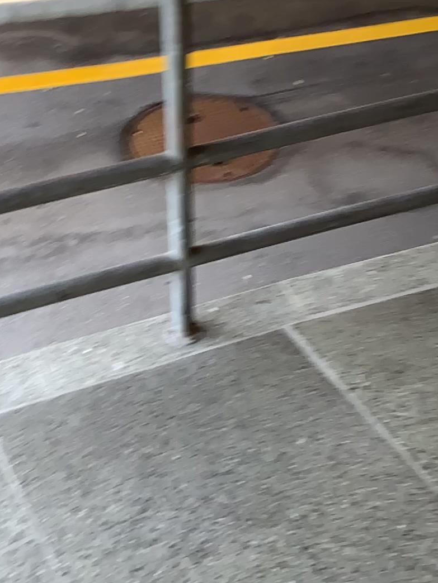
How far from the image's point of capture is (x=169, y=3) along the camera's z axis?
56.4 inches

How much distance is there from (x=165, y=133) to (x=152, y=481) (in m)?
0.66

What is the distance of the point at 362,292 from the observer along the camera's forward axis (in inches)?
82.1

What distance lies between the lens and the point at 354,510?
65.3 inches

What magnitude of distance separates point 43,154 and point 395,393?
2.71 m

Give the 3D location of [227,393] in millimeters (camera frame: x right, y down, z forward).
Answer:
(19, 214, 1874)

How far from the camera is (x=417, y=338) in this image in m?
1.98

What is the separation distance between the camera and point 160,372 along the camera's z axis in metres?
1.91

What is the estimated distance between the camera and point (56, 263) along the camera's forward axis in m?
3.43

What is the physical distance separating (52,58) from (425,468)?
3.80 metres

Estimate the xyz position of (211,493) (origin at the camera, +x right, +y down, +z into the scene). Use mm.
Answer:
(-15, 381, 1684)

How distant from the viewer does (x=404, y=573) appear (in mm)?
1564

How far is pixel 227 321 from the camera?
2057 millimetres

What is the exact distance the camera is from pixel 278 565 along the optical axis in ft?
5.17

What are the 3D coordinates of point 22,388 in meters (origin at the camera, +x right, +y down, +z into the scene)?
(-0.42, 0.21, 1.87)
